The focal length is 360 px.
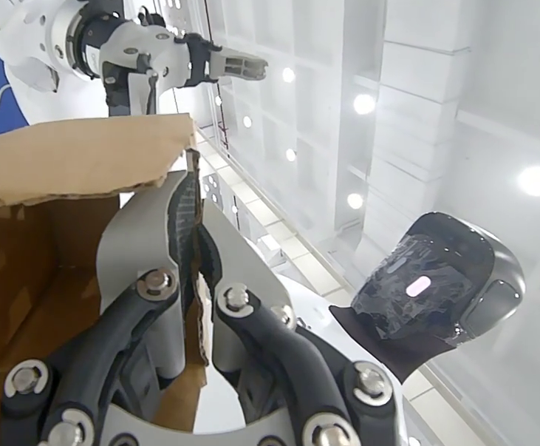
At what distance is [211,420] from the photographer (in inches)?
16.50

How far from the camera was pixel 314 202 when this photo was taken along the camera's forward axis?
6528 millimetres

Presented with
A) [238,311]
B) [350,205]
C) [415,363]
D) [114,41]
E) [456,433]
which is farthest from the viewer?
[350,205]

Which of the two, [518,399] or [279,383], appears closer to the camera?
[279,383]

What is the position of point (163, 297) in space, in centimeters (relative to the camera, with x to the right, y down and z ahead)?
(-2.5, 1.8, 8.3)

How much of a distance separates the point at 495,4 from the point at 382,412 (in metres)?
4.121

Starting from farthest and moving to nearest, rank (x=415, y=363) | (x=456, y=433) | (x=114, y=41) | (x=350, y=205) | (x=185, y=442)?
(x=350, y=205), (x=456, y=433), (x=415, y=363), (x=114, y=41), (x=185, y=442)

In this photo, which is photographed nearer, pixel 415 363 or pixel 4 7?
pixel 4 7

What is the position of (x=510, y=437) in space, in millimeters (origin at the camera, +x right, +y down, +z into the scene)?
(2749, 2448, 4507)

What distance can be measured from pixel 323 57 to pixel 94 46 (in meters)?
5.371

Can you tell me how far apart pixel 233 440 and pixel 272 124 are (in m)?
6.962

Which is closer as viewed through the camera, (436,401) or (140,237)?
(140,237)

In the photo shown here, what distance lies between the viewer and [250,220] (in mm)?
7372

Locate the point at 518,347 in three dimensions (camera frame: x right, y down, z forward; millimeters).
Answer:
(2538, 1280, 4112)

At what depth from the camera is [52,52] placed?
0.272m

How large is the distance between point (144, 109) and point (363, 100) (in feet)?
16.536

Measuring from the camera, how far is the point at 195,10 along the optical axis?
7.034 meters

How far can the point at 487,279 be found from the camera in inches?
21.10

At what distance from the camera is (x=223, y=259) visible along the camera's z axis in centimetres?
10.2

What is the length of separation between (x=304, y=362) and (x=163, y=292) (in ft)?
0.115

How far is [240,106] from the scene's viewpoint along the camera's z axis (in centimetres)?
745.2

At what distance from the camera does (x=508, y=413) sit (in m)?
4.458

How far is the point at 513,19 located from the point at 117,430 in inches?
160.30
